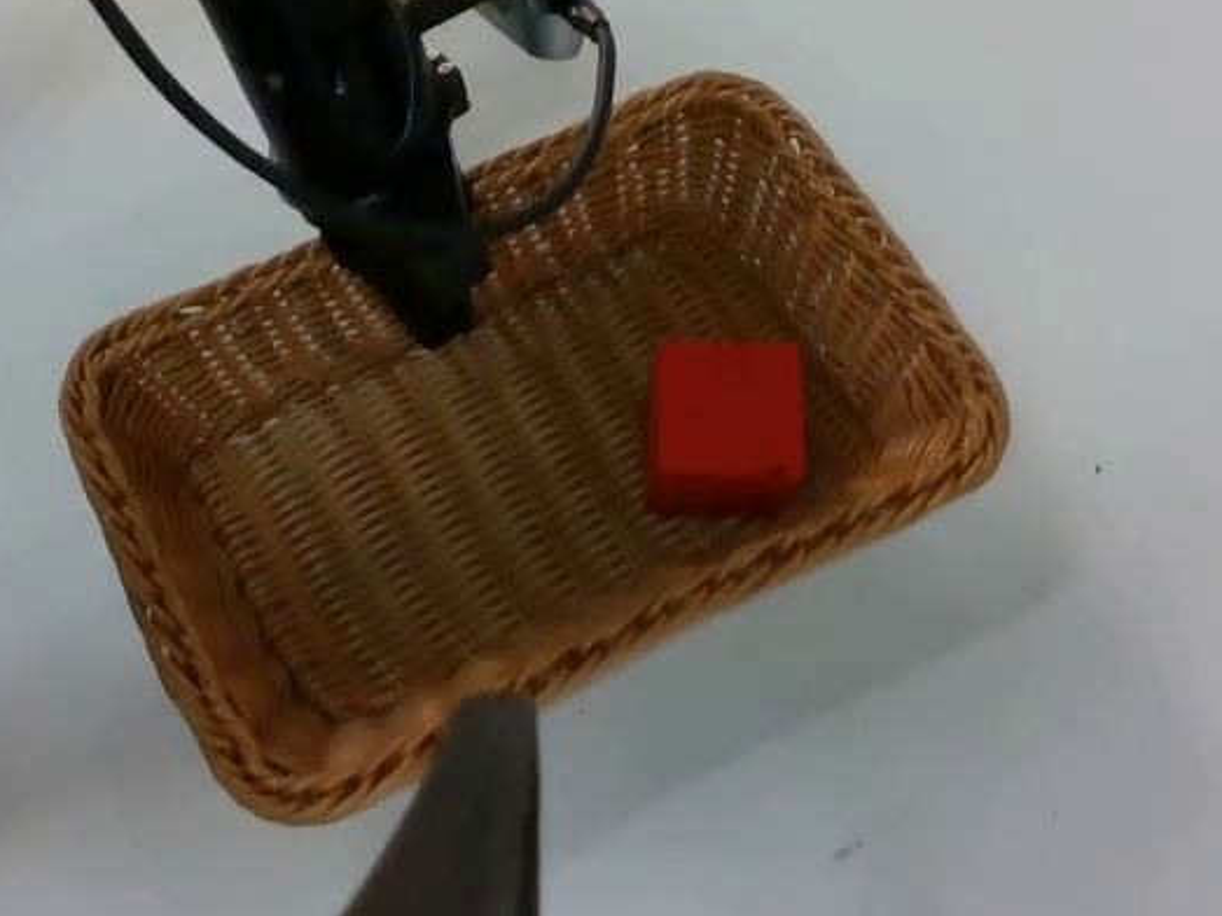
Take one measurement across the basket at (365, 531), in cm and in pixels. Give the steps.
Real size ≈ 30.1 cm
Edges: (137, 617), (887, 227)
Apparent size = √((887 - 137)² + (617 - 227)²) = 845 px
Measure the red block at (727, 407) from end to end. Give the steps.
Real size ≈ 6.3 cm
Edges: (727, 342), (727, 515)
Apparent size = 515 - 342 = 173 px
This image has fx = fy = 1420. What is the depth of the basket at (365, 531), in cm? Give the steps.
Distance = focal length · real size / apparent size = 1420 · 30.1 / 845 = 50.6 cm
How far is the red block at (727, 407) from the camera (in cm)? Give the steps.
Distance = focal length · real size / apparent size = 1420 · 6.3 / 173 = 51.7 cm
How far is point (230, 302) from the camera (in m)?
0.522
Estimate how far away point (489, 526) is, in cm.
53.4
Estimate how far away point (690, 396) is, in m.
0.496
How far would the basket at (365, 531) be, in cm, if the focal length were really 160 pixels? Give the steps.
Distance = focal length · real size / apparent size = 160 · 30.1 / 845 = 5.7 cm
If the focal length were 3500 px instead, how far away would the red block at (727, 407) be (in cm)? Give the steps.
Distance = focal length · real size / apparent size = 3500 · 6.3 / 173 = 127.5 cm
